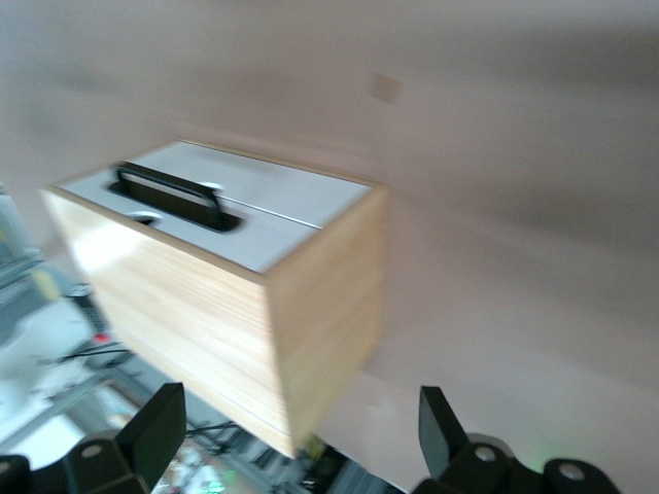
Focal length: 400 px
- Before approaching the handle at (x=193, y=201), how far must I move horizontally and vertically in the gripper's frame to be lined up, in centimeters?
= left 12.6, up 7.9
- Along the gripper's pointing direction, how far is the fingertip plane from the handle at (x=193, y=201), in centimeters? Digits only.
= 24.6
